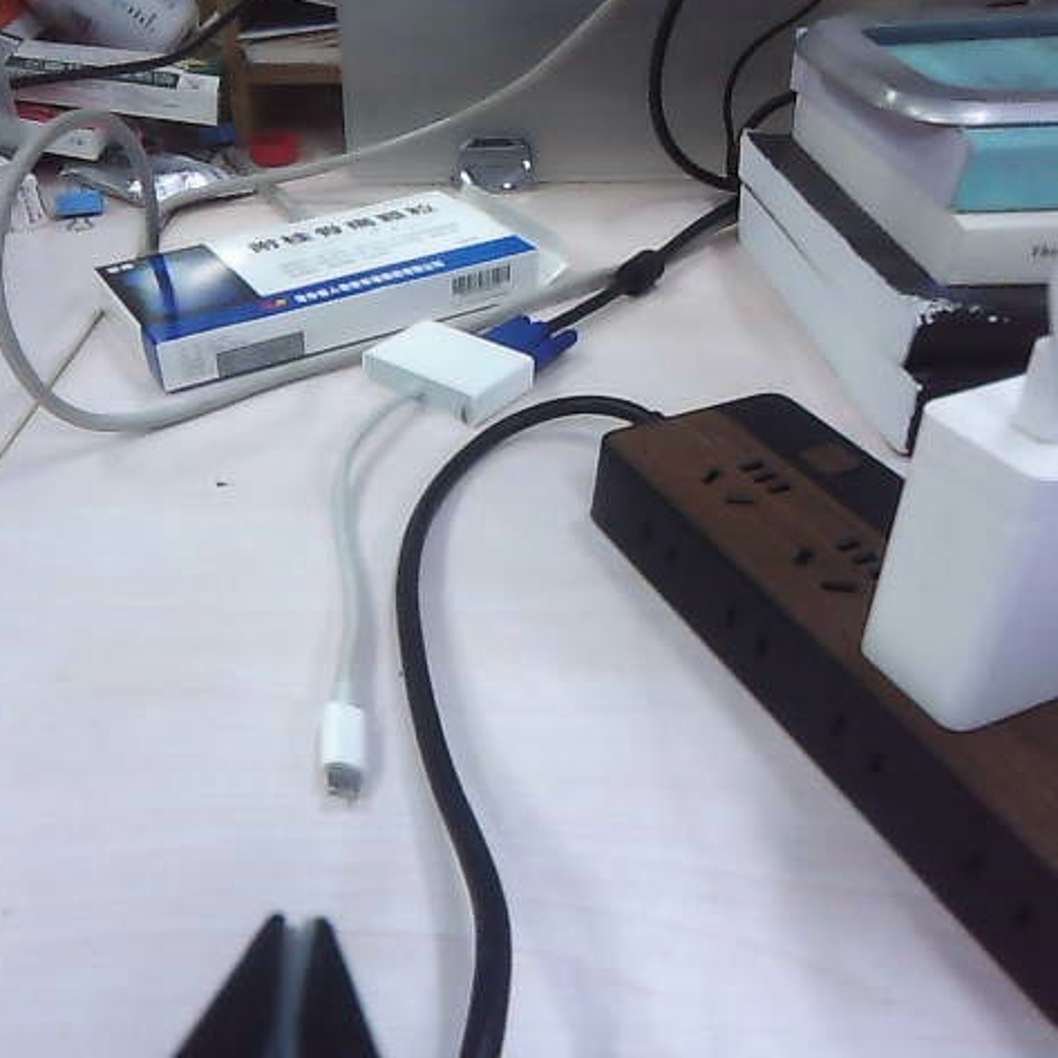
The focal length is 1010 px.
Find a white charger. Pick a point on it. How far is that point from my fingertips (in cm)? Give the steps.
Where the fingertips would meet: pixel (297, 930), depth ~ 9.5 cm
White charger: pixel (983, 573), depth ~ 20.3 cm
Forward = object depth - fingertip depth = 20.3 - 9.5 = 10.8 cm
Right of the fingertips ~ 12.6 cm
Down from the fingertips ~ -2.8 cm
Straight-line distance = sqrt(forward**2 + right**2 + down**2) = sqrt(10.8**2 + 12.6**2 + (-2.8)**2) = 16.8 cm
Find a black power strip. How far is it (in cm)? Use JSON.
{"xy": [781, 567], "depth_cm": 27.1}
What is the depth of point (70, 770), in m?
0.266
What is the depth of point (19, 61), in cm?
62.9
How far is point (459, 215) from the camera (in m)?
0.500
